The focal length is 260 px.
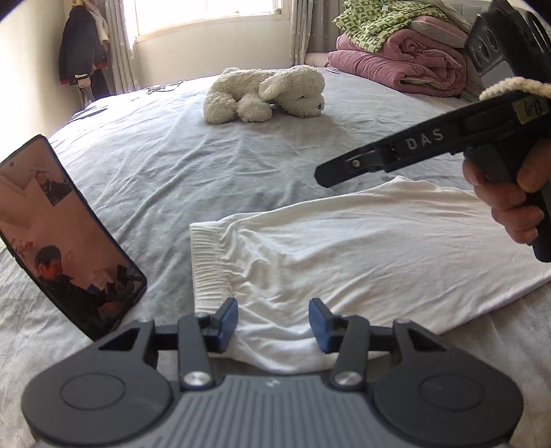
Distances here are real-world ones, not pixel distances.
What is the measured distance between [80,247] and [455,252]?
0.328 m

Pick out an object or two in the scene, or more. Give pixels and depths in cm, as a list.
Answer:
- white plush dog (269,93): 45.7 cm
- smartphone (69,241): 15.1 cm
- grey bed sheet (165,155): 38.5 cm
- white garment (344,248): 21.7 cm

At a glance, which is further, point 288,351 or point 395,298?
point 395,298

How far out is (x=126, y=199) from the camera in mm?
302

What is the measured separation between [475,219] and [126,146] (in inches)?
24.76

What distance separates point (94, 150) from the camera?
49.2cm

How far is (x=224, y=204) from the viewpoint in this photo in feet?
0.897

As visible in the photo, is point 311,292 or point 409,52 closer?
point 311,292

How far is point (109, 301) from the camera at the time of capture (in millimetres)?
174

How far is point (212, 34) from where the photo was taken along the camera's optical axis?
170.6 centimetres

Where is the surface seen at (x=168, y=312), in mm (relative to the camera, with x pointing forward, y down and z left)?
(182, 53, 80)

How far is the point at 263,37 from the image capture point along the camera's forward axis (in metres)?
1.802

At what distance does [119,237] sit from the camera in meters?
0.249

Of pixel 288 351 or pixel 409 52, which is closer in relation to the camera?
pixel 288 351

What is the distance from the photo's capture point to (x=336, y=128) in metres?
0.451

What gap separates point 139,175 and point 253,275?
0.891 feet

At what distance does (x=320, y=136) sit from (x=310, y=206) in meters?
0.227

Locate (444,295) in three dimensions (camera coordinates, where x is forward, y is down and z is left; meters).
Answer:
(0.173, 0.042, -0.140)
